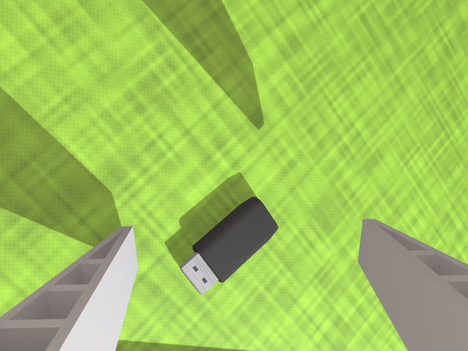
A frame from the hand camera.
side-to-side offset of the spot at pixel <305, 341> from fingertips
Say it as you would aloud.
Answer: right by three centimetres
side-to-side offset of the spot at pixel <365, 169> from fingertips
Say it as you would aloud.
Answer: right by six centimetres
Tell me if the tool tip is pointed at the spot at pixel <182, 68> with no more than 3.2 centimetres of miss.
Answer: no
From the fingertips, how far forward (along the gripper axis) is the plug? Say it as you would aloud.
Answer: one centimetre
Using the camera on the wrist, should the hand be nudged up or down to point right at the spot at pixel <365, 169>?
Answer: up
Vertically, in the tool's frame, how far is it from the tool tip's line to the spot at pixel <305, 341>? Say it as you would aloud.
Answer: down by six centimetres
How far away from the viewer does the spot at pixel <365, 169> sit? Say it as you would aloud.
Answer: eighteen centimetres
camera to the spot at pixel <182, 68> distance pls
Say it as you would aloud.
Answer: fifteen centimetres
